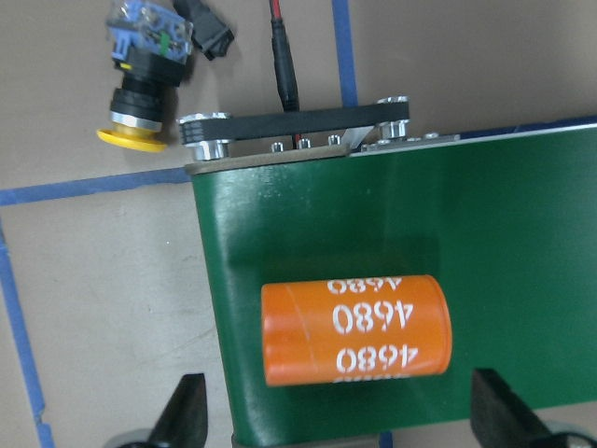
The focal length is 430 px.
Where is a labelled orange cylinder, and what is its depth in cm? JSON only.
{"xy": [376, 327], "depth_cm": 17.9}
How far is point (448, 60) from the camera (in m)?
0.275
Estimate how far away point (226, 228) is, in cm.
21.4
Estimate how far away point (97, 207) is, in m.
0.281
